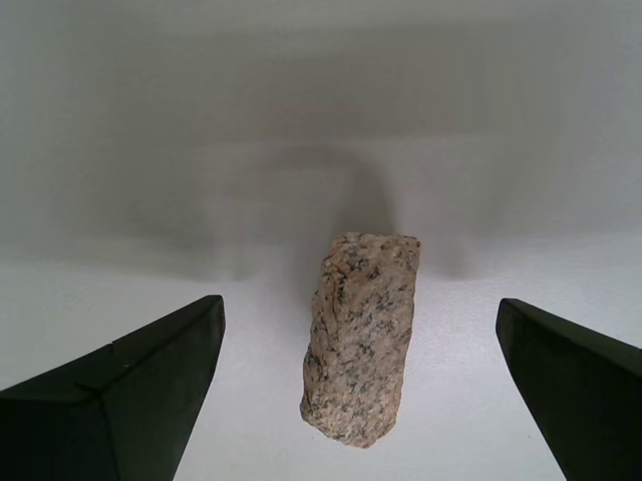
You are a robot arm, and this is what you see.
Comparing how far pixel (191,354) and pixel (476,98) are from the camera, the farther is pixel (476,98).
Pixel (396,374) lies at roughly 10.4 cm from the camera.
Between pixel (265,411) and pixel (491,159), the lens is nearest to pixel (491,159).
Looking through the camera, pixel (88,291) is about 12.2 cm away.
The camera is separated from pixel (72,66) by 10.3 cm.
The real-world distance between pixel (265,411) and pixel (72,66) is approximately 12.0 cm.
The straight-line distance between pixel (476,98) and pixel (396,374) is 7.8 cm.
